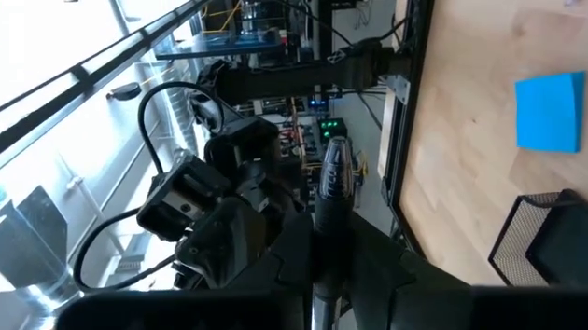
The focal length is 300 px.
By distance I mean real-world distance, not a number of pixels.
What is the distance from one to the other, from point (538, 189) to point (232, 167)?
0.343 m

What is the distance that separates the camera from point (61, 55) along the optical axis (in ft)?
9.227

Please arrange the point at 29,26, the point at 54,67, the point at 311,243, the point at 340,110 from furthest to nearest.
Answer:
1. the point at 340,110
2. the point at 54,67
3. the point at 29,26
4. the point at 311,243

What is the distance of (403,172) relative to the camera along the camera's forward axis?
28.83 inches

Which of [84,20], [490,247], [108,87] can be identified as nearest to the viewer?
[490,247]

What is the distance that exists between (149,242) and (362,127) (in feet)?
10.420

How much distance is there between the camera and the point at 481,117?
0.426 metres

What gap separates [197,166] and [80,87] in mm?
2319

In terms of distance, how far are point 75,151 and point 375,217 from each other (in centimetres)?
358.3

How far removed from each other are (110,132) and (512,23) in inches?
168.14

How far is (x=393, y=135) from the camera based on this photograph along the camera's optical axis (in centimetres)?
73.7

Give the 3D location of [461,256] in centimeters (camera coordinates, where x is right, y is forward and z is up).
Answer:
(28.5, 50.6, -15.6)

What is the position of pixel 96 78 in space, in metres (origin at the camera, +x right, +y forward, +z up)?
(-1.407, 2.146, 0.615)

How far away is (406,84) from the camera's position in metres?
0.620

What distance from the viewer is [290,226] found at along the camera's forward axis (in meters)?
0.090

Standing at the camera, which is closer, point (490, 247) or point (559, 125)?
point (559, 125)

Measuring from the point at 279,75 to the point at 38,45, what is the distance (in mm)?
3076

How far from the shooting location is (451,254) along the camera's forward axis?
0.541 meters

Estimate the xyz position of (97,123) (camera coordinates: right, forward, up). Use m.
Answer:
(-2.310, 3.538, 0.488)

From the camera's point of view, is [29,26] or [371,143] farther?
[371,143]

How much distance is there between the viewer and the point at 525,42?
1.105 feet

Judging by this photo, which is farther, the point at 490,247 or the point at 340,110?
the point at 340,110

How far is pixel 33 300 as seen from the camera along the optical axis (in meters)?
2.104
